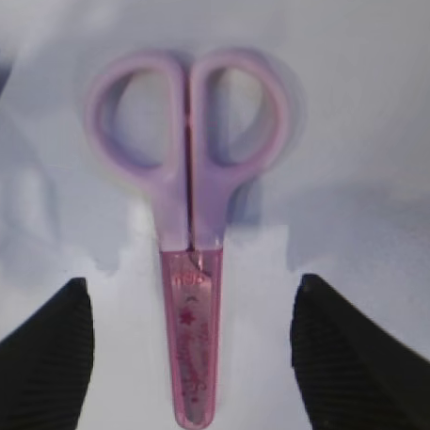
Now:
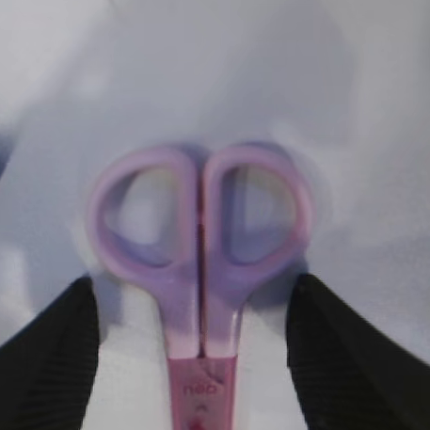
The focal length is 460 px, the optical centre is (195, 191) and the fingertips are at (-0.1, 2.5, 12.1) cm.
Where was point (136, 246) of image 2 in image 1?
[130, 147]
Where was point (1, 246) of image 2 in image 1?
[8, 149]
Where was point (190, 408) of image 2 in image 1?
[181, 298]
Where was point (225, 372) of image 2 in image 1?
[212, 264]
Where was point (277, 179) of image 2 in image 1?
[256, 82]
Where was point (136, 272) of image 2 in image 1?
[130, 172]
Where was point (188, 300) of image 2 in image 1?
[178, 198]
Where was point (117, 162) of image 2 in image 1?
[112, 64]
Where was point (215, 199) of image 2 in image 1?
[201, 100]
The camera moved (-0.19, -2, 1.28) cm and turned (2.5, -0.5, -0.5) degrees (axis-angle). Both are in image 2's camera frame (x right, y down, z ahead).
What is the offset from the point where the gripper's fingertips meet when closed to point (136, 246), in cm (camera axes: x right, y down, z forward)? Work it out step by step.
Match in image 1: (130, 147)
Lens distortion: small
Corrected for the turn = (130, 147) rotated by (-2.5, 0.5, 0.5) degrees = (135, 167)
Parallax in y = 167 − 246 = -79 px
Pixels from centre = 167 − 191 = -24 px
Depth = (focal length × move down − pixels from centre × move ahead) ÷ parallax = (460 × (-2) − (-24) × 1.28) ÷ (-79) = (-920 − (-30.72)) ÷ (-79) = -889.28 ÷ (-79) = 11.3 cm
Right of the camera = (x − centre x) × depth ÷ focal length = (136 − 195) × 11.3 ÷ 460 = -1.4 cm
Down from the camera = (y − centre y) × depth ÷ focal length = (246 − 191) × 11.3 ÷ 460 = 1.4 cm
From the fingertips = (right, down, depth) − fingertips = (-1.4, 1.4, 11.3) − (-0.1, 2.5, 12.1) = (-1.3, -1.1, -0.8) cm
Between the fingers? maybe
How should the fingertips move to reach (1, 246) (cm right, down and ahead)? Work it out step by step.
Match in image 1: (8, 149)
Lens distortion: small
Corrected for the turn = (8, 149) rotated by (-2.5, 0.5, 0.5) degrees = (14, 168)
Parallax in y = 168 − 246 = -78 px
Pixels from centre = 168 − 191 = -23 px
Depth = (focal length × move down − pixels from centre × move ahead) ÷ parallax = (460 × (-2) − (-23) × 1.28) ÷ (-78) = (-920 − (-29.44)) ÷ (-78) = -890.56 ÷ (-78) = 11.4 cm
Right of the camera = (x − centre x) × depth ÷ focal length = (1 − 195) × 11.4 ÷ 460 = -4.8 cm
Down from the camera = (y − centre y) × depth ÷ focal length = (246 − 191) × 11.4 ÷ 460 = 1.4 cm
From the fingertips = (right, down, depth) − fingertips = (-4.8, 1.4, 11.4) − (-0.1, 2.5, 12.1) = (-4.7, -1.1, -0.7) cm
Between the fingers? maybe
